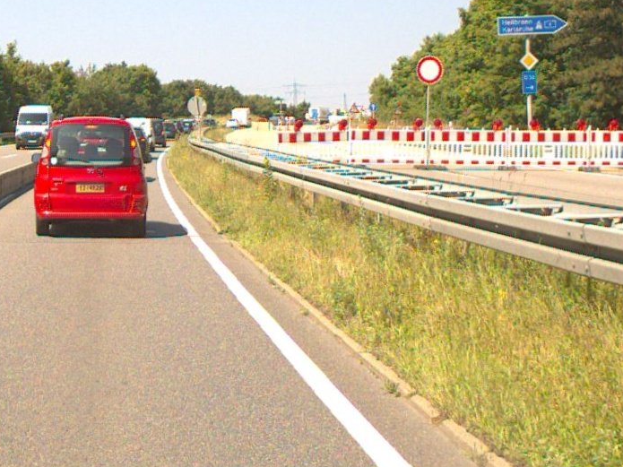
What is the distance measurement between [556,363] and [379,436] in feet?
4.68

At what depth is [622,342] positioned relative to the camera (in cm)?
797

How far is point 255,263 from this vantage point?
54.8 feet

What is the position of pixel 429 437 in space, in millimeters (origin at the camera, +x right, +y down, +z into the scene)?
(588, 983, 7585)

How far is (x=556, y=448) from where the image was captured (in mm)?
6365

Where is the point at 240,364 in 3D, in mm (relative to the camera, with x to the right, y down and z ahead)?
(-469, 824, 9668)

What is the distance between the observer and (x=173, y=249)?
18.5 meters

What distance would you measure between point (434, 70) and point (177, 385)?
33.0m

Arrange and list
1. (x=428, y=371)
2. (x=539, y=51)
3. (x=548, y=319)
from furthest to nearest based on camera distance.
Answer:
1. (x=539, y=51)
2. (x=548, y=319)
3. (x=428, y=371)

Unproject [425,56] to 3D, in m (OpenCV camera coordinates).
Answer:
(3.14, -4.72, 40.97)

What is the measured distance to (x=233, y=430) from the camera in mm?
7543

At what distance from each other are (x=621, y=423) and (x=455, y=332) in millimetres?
2646

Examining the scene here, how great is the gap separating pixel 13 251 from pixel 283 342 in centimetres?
819

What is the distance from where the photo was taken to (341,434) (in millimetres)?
7634

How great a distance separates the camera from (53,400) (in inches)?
324

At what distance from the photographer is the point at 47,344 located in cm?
1007

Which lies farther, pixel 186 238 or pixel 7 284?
pixel 186 238

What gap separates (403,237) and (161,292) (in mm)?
2545

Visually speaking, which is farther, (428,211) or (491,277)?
(428,211)

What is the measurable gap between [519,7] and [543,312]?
70.2 meters

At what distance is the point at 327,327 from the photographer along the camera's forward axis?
11380 millimetres

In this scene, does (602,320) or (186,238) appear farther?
(186,238)

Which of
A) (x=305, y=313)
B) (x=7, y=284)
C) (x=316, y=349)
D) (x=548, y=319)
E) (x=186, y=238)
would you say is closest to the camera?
(x=548, y=319)
